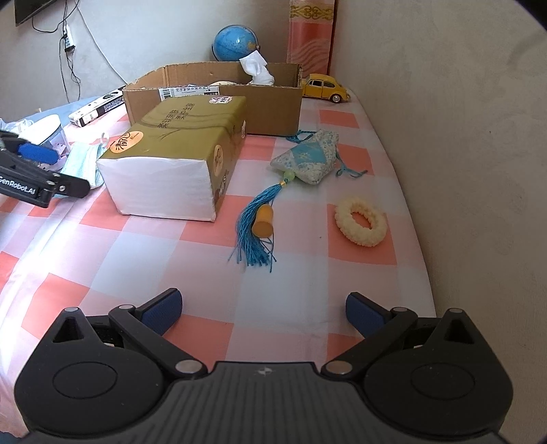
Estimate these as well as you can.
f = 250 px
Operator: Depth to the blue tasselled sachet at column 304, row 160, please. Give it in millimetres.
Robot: 219 millimetres.
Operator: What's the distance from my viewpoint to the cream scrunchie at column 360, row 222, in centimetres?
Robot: 19.7 centimetres.
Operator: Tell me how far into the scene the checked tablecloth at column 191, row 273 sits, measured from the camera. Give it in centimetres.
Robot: 16.5 centimetres.
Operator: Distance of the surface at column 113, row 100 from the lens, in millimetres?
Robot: 380 millimetres.
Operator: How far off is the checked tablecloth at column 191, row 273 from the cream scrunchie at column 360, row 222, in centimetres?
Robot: 13.5 centimetres.
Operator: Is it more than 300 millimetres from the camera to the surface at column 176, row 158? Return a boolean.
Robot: False
